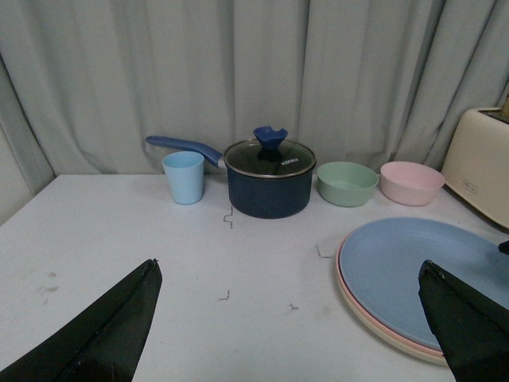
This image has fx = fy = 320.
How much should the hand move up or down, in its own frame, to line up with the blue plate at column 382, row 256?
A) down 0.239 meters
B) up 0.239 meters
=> A
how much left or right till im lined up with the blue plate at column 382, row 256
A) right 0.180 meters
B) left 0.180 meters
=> A
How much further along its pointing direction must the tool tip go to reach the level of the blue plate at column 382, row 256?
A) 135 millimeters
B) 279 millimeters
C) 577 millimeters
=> B
